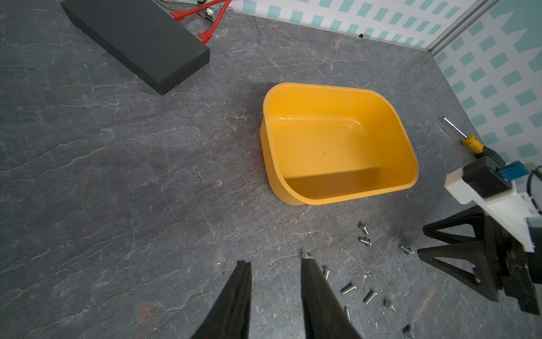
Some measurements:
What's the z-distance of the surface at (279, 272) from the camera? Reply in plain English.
23.7 cm from the camera.

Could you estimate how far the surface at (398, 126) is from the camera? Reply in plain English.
The camera is 32.3 cm from the surface at (398, 126).

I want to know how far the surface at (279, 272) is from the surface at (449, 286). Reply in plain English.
Close to 30.2 cm.

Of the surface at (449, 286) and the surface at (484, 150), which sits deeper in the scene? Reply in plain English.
The surface at (484, 150) lies farther out.

